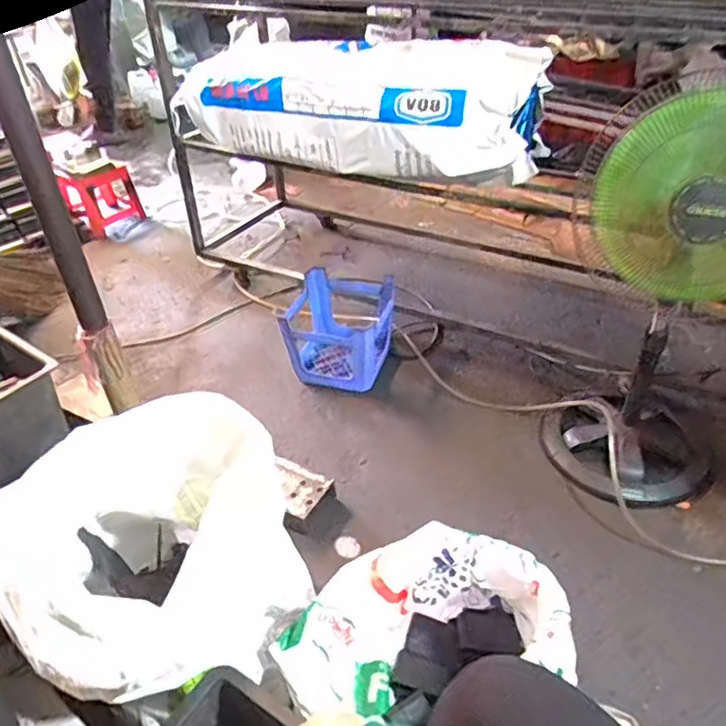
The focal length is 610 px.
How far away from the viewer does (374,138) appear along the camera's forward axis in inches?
61.44

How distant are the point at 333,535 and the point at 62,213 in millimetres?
918

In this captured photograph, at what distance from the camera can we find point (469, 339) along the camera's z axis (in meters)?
1.878

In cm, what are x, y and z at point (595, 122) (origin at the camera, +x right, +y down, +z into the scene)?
(90.1, -93.1, 234.7)

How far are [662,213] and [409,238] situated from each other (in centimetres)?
148.7

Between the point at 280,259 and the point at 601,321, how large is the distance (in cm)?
125.0

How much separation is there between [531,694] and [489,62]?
4.272 ft

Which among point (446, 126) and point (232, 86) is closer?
point (446, 126)

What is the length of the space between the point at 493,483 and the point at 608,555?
12.44 inches

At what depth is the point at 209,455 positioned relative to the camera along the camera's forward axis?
2.979 feet

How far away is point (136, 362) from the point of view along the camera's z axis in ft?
6.251

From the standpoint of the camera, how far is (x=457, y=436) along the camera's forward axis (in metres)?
1.669

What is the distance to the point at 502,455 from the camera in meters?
1.606

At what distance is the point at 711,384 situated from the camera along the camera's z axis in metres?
1.510

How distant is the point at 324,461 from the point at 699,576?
88.4 centimetres

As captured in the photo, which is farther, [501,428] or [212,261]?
[212,261]

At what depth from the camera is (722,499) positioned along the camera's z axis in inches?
55.97

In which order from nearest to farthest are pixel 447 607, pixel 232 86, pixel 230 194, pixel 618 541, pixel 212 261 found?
pixel 447 607, pixel 618 541, pixel 232 86, pixel 212 261, pixel 230 194

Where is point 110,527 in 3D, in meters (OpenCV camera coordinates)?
(-0.427, 0.278, 1.025)

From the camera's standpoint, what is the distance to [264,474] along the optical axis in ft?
3.273

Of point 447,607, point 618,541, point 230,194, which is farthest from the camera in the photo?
point 230,194

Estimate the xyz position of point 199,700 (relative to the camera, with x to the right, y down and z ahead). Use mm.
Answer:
(-181, 373, 671)

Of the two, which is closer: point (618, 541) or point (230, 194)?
point (618, 541)
